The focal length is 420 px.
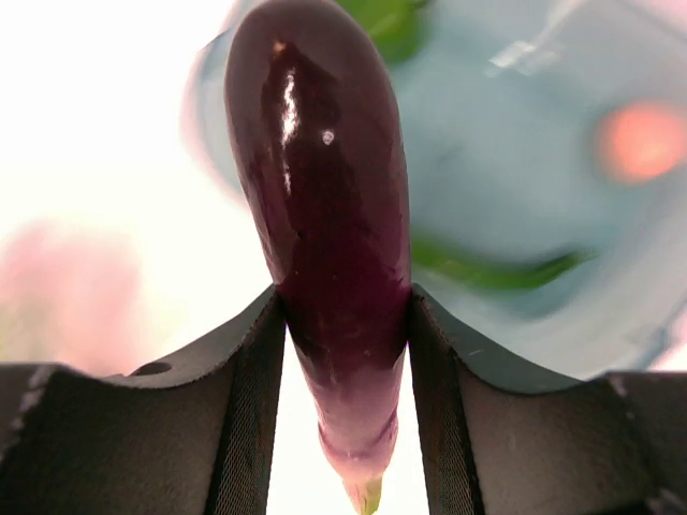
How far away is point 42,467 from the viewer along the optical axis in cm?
3.6

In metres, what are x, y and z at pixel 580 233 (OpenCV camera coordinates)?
(0.187, -0.022, 0.337)

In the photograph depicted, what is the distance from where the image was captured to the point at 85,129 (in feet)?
1.291

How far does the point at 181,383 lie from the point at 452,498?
0.061 m

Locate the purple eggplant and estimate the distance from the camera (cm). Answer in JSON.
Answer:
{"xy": [322, 161], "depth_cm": 9.1}

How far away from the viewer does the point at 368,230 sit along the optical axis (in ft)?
0.340

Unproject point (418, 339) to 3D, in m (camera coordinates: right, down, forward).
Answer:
(0.020, 0.023, 0.121)

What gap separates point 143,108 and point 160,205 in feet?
0.299

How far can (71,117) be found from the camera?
0.395 metres

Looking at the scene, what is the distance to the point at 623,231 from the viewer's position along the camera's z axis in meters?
0.333

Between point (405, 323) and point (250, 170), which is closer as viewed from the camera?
point (250, 170)

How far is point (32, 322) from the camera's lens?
40.8cm

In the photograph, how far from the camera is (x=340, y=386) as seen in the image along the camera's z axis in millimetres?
135

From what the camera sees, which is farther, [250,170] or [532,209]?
[532,209]

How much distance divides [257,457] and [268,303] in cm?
3.9

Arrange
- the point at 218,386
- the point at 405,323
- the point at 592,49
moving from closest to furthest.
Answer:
the point at 218,386 < the point at 405,323 < the point at 592,49

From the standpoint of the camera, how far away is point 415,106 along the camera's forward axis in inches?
13.85

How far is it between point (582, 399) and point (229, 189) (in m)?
0.369
